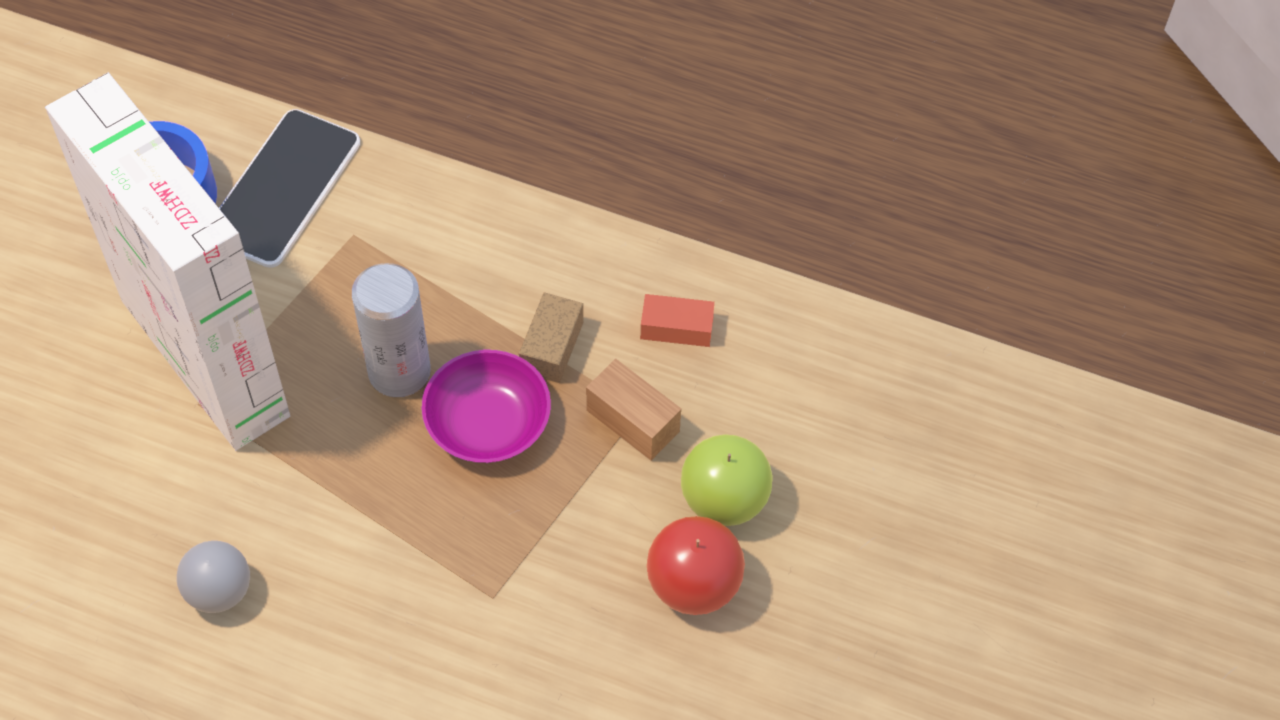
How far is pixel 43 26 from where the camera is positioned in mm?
1887

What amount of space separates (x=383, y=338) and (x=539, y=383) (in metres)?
0.14

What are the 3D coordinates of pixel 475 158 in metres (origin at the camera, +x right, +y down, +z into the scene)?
(-0.217, -0.266, 2.643)

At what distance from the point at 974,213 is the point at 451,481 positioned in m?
1.16

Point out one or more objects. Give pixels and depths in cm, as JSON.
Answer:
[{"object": "phone", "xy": [287, 184], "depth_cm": 179.0}, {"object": "block", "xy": [677, 320], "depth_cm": 170.5}]

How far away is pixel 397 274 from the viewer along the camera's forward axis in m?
1.59

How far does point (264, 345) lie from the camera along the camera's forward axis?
1.57m

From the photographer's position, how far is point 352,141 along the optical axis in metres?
1.81

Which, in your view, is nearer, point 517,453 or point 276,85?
point 517,453

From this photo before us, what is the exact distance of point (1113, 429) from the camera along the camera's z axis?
168.6cm

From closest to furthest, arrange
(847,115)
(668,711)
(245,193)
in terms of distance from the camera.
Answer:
(668,711)
(245,193)
(847,115)

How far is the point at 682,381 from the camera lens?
5.590 ft

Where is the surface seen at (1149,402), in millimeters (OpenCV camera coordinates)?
(433, 36, 1700)

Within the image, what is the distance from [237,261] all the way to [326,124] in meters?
0.39

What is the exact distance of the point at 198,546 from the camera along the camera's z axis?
1.56 metres

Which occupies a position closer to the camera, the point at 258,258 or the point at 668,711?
the point at 668,711

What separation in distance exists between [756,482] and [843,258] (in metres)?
1.02

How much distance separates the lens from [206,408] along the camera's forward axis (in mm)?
1664
